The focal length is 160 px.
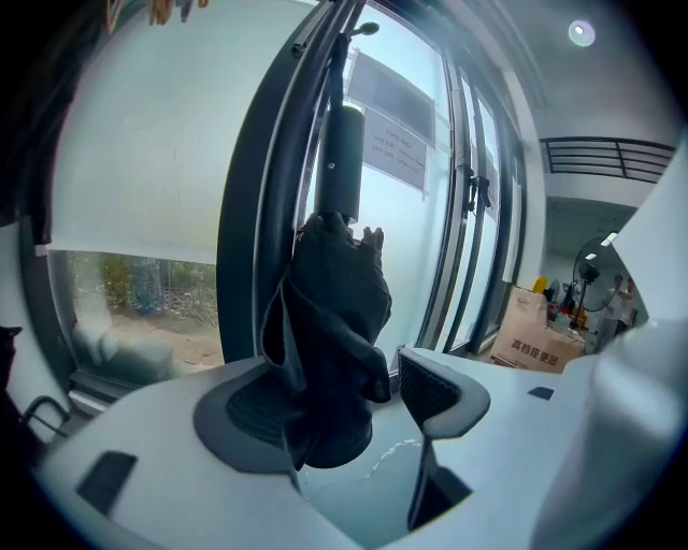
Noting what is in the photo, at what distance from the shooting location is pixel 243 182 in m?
0.259

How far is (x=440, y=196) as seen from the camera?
22.69 inches

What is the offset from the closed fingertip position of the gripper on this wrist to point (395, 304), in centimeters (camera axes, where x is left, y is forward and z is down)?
(-17.9, 47.9, 6.0)

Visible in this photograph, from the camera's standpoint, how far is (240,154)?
239mm

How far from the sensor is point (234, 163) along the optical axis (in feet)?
0.785

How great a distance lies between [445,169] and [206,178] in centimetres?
83.7

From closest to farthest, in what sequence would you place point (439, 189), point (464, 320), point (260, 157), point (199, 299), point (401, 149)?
1. point (260, 157)
2. point (199, 299)
3. point (401, 149)
4. point (439, 189)
5. point (464, 320)

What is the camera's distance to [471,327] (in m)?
1.067

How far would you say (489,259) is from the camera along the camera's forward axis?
945 millimetres

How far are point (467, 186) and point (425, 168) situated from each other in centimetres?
24.0

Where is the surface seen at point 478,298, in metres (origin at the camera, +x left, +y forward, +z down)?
(-0.980, 0.989, 0.173)

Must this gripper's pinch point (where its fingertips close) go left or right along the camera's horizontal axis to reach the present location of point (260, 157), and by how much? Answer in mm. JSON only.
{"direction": "left", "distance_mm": 178}

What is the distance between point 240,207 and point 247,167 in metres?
0.083

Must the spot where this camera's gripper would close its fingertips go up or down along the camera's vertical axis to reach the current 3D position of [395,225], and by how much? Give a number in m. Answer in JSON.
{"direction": "up", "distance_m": 0.216}

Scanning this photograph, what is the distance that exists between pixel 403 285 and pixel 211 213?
0.628m

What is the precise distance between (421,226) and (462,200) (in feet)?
0.772

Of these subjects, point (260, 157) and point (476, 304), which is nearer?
point (260, 157)

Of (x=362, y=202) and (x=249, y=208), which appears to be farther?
(x=362, y=202)

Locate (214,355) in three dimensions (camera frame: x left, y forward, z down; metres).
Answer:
(0.650, 0.631, 0.402)

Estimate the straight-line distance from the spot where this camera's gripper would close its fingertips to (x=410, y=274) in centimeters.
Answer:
53.6

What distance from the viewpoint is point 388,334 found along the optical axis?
0.617 m

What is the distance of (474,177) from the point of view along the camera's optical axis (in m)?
0.591

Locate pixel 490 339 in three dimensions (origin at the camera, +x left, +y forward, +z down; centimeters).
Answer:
(-149.8, 127.4, 67.7)

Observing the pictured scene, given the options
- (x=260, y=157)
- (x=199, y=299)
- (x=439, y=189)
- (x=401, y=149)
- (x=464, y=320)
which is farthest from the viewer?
(x=464, y=320)

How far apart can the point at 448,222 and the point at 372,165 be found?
410 mm

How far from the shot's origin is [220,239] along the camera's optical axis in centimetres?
26.1

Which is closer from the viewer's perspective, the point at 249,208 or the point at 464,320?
the point at 249,208
